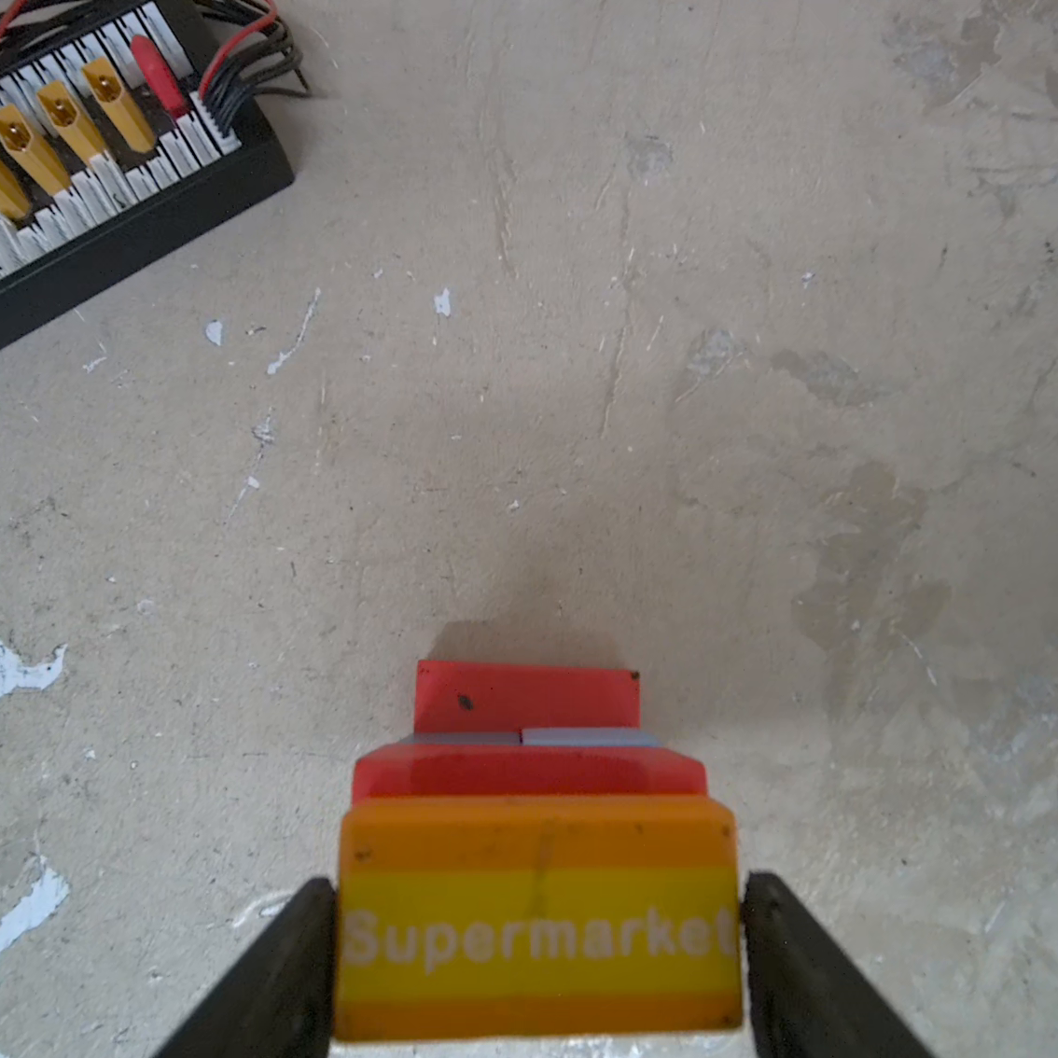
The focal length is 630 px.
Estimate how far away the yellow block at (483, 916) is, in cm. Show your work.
Physical size ~ 5.3 cm
Opposite edges: (340, 920), (736, 911)
Size in pixels = sqrt((736 - 340)**2 + (920 - 911)**2) = 396 px
Depth = focal length * physical size / size in pixels = 630 * 5.3 / 396 = 8.4 cm
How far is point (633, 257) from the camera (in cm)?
20.8
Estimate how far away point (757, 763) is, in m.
0.181
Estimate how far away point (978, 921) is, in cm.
17.6
